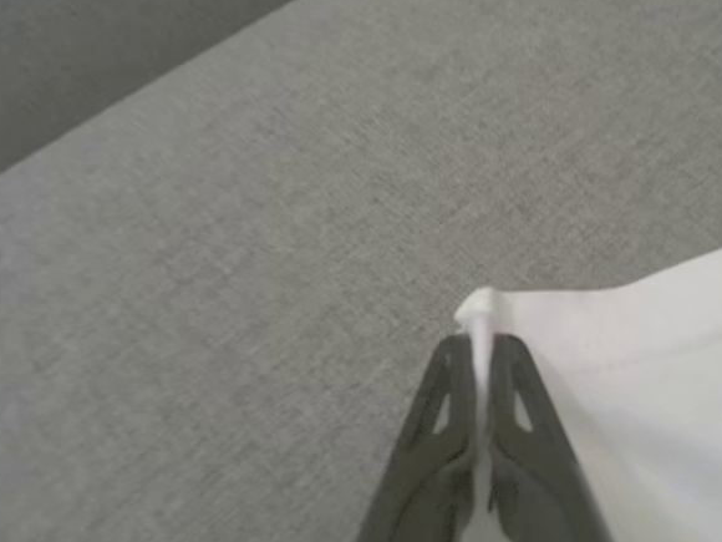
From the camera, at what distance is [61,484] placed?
12.0 centimetres

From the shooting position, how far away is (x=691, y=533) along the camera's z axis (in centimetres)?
9.3

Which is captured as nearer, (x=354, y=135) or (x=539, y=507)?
(x=539, y=507)

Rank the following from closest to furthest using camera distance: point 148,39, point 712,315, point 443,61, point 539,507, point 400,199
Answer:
point 539,507 → point 712,315 → point 400,199 → point 443,61 → point 148,39

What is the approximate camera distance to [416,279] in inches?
5.00

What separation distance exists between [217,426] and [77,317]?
0.041 m

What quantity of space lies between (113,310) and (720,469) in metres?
0.123

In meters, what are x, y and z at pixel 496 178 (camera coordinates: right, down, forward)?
(0.031, -0.021, 0.136)

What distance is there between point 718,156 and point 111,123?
0.154 m

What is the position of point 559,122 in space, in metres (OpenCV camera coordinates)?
(0.047, -0.036, 0.141)

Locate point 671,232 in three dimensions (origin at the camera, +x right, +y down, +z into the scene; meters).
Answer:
(0.066, -0.009, 0.122)

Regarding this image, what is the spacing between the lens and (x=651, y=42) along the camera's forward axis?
0.489 ft

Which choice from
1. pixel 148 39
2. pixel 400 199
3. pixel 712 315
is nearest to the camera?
pixel 712 315

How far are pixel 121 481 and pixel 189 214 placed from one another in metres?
0.059

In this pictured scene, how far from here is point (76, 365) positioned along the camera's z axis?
13.2 centimetres

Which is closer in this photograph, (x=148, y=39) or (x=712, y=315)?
(x=712, y=315)

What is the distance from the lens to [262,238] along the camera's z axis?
0.457 feet

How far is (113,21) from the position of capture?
27.4 centimetres

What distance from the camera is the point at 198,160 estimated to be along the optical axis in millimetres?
157

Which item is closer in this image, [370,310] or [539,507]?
[539,507]

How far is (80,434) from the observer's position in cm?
12.4

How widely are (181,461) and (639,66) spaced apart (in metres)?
0.137

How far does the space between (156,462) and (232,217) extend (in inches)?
2.14
